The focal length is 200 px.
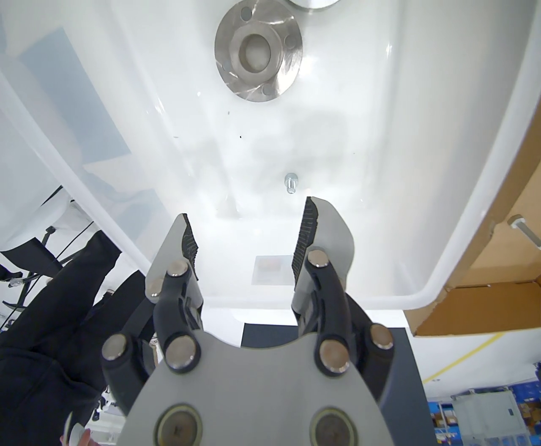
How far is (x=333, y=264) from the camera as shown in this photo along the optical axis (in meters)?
0.09

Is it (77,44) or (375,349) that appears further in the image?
(77,44)

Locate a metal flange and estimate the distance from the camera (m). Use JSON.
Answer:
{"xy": [258, 50], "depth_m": 0.112}

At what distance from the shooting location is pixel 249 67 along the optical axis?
0.12m

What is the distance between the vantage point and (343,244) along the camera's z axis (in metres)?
0.09

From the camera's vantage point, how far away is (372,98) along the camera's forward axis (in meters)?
0.14

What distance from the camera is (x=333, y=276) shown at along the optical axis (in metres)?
0.08

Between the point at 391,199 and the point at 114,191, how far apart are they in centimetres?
22.8

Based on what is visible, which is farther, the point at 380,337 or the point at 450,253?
the point at 450,253

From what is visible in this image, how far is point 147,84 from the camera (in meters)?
0.15

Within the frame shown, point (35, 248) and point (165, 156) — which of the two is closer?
point (165, 156)

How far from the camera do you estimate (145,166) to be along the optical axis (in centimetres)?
20.1

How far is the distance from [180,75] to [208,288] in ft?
0.55

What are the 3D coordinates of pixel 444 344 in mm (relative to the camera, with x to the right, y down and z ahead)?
(2031, 1384, 2024)

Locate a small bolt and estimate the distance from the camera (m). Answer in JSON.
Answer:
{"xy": [290, 183], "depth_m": 0.185}

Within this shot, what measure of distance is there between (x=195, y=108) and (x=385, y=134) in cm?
15.0

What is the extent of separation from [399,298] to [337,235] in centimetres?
8.6

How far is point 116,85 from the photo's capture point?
15.4 centimetres

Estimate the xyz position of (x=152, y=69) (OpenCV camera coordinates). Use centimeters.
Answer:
(-7.7, -10.8, 14.4)
